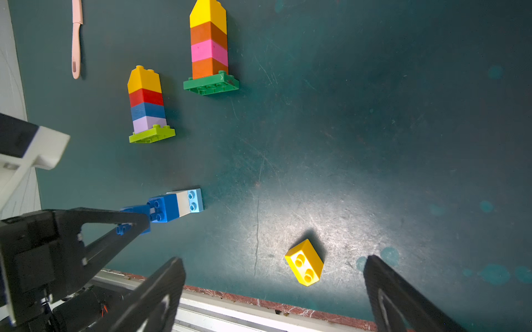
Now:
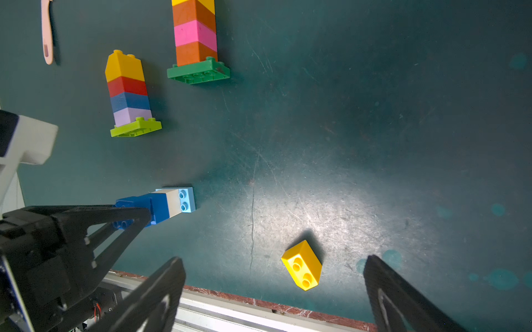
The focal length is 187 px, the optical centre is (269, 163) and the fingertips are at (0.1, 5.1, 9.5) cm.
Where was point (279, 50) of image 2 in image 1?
[283, 64]
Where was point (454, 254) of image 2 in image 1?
[448, 250]
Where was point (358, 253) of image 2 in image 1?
[358, 251]
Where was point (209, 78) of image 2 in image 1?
[220, 90]
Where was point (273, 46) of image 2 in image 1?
[278, 61]
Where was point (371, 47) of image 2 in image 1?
[365, 61]
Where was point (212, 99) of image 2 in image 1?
[222, 108]
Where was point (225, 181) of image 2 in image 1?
[232, 183]
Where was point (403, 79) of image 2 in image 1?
[394, 89]
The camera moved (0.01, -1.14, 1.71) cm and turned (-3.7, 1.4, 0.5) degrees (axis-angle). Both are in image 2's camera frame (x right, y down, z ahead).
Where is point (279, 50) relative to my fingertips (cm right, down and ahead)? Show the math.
In image 1: (283, 64)
Lens distortion: small
Without the rotation = (283, 64) rotated by (3.7, -1.4, -0.5) degrees = (278, 48)
Disparity in y = 48 - 50 = -2 px, too small to triangulate
Depth ≈ 19.5 cm
Right of the camera ≈ 1.0 cm
Down from the camera ≈ -11.0 cm
From the fingertips = (right, down, depth) - fingertips = (1.0, -11.0, 19.5) - (0.1, 5.1, 9.5) = (0.9, -16.1, 10.0) cm
If I closed now, would that point be between the fingertips? no
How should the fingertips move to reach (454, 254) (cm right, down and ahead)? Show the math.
In image 1: (448, 250)
Lens distortion: small
Without the rotation = (448, 250) rotated by (3.7, -1.4, -0.5) degrees = (436, 233)
Disparity in y = 233 - 254 = -21 px
Pixels from centre = 233 - 163 = 70 px
Depth = (focal length · move down - pixels from centre · move ahead) / disparity = (187 · (-1.14) - 70 · 1.71) / (-21) = (-213.18 - 119.7) / (-21) = -332.88 / (-21) = 15.9 cm
Right of the camera ≈ 15.8 cm
Down from the camera ≈ 7.3 cm
From the fingertips = (right, down, depth) - fingertips = (15.8, 7.3, 15.9) - (0.1, 5.1, 9.5) = (15.7, 2.2, 6.4) cm
If I closed now, would that point be between the fingertips? no
